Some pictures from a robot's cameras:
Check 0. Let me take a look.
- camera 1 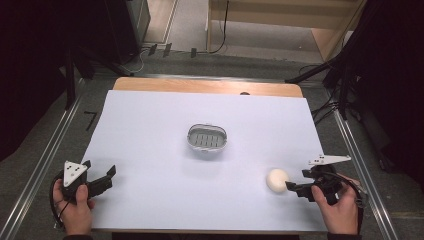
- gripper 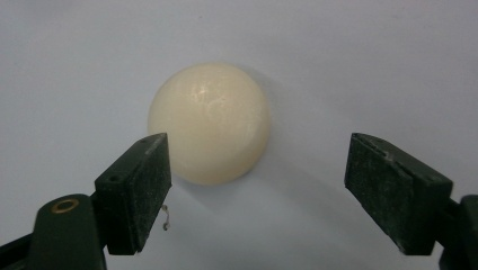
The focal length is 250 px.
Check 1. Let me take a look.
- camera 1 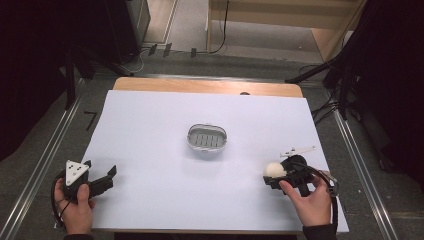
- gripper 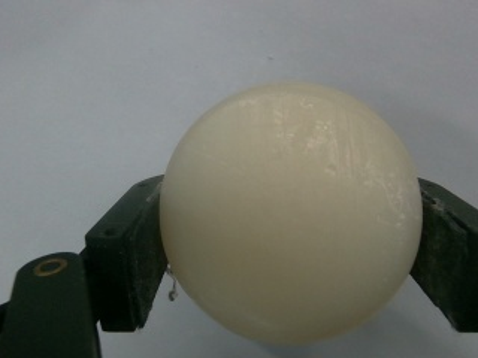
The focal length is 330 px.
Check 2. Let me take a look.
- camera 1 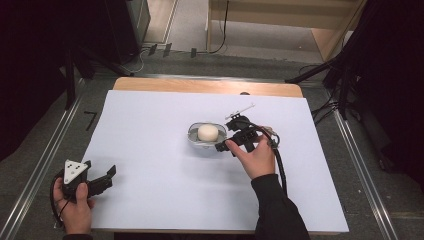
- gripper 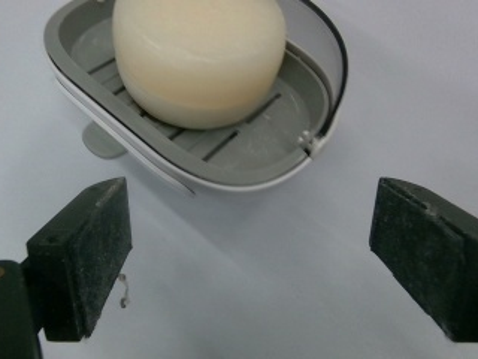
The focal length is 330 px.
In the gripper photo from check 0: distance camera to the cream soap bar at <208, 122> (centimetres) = 12.1
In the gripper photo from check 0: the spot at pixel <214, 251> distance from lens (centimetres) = 13.6
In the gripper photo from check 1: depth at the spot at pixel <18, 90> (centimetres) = 17.8
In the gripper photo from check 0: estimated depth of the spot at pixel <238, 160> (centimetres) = 11.7
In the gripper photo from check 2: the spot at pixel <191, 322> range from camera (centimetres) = 15.9
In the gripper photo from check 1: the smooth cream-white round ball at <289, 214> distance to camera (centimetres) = 7.2
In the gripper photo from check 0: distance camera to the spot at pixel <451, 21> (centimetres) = 15.0
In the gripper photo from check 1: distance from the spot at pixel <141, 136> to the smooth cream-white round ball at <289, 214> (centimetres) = 10.7
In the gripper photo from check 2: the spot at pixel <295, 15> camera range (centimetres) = 17.6
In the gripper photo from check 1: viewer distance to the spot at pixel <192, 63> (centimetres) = 15.9
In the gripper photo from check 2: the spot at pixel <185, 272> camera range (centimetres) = 16.4
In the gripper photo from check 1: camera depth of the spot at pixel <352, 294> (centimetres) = 7.2
